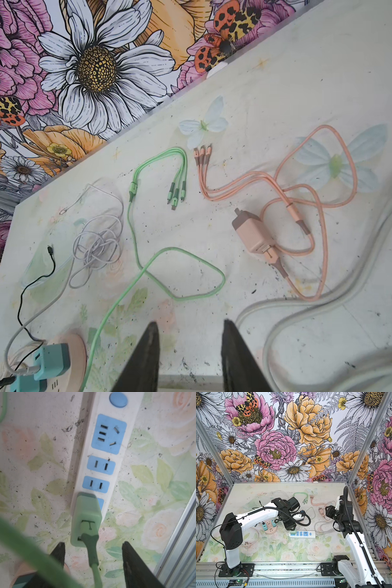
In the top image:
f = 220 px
Prompt: How far is the pink-brown plug at (x=254, y=236) laterally from where the fingertips are?
Response: right by 3.0 in

Prompt: How far does the pink-brown plug at (x=254, y=236) lie from the point of view of this shot?
Response: 10.6 in

